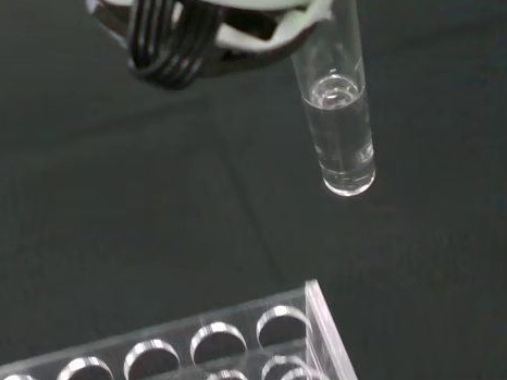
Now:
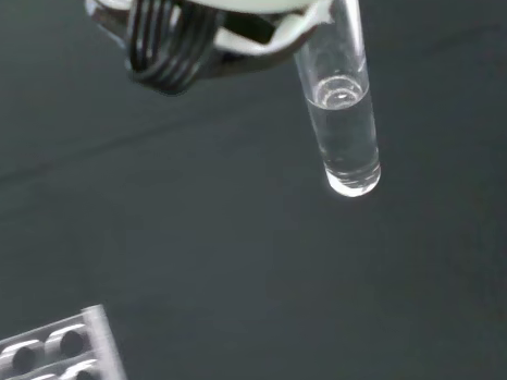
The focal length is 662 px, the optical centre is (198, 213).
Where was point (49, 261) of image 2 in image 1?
[221, 234]
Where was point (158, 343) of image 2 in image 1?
[374, 353]
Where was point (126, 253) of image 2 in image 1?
[319, 229]
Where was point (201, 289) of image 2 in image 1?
[427, 284]
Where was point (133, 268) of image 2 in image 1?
[330, 250]
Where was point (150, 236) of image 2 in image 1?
[349, 210]
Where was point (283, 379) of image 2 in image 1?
out of view
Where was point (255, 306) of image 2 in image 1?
[506, 314]
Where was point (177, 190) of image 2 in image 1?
[380, 153]
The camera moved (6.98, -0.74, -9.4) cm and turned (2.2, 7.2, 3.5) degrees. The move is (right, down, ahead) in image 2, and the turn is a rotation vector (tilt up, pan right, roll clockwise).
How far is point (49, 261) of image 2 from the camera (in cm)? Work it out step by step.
Same point in image 1: (221, 234)
Lens distortion: small
Corrected for the turn = (221, 234) rotated by (-2.2, -7.2, -3.5) degrees = (140, 261)
Parallax in x = 140 - 49 = 91 px
Pixels from centre = 140 - 198 = -58 px
Depth = (focal length * move right - pixels from centre * move ahead) / parallax = (662 * 6.98 - (-58) * (-9.4)) / 91 = (4620.76 - 545.2) / 91 = 4075.56 / 91 = 44.8 cm
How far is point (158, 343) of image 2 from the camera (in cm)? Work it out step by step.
Same point in image 1: (374, 353)
Lens distortion: small
Corrected for the turn = (374, 353) rotated by (-2.2, -7.2, -3.5) degrees = (297, 367)
Parallax in x = 297 - 158 = 139 px
Pixels from centre = 297 - 198 = 99 px
Depth = (focal length * move right - pixels from centre * move ahead) / parallax = (662 * 6.98 - 99 * (-9.4)) / 139 = (4620.76 - (-930.6)) / 139 = 5551.36 / 139 = 39.9 cm
